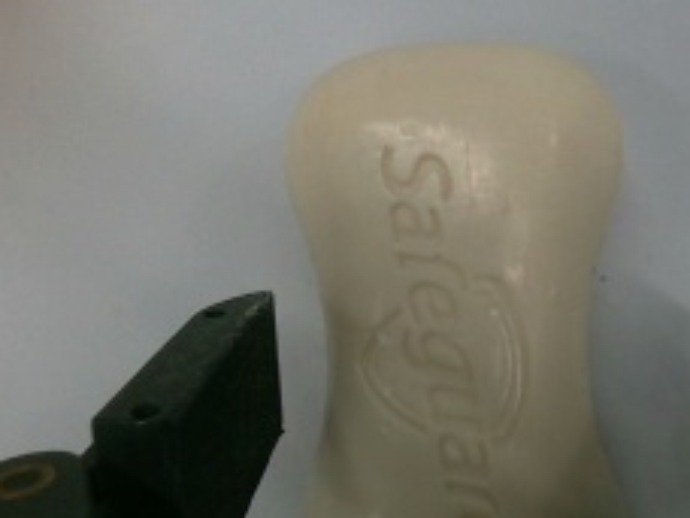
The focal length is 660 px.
How far does the spot at pixel x=346, y=471 lie from the point of view of this shot?
9.3 centimetres
Please tell me the depth of the spot at pixel x=346, y=492 as seen from the camera.
9.3 centimetres
Ranking the spot at pixel x=570, y=237 and the spot at pixel x=201, y=162 by distance from the camera, which comes out farther?
the spot at pixel x=201, y=162
Estimate the depth separation of the spot at pixel x=146, y=328 relative to the spot at pixel x=397, y=249.
3.8 centimetres
What's the distance to the spot at pixel x=531, y=468 from the camera position?
8.7 centimetres
What's the as-the-crow-flies distance from the spot at pixel x=397, y=249 to the spot at pixel x=346, y=471?
3.2 centimetres
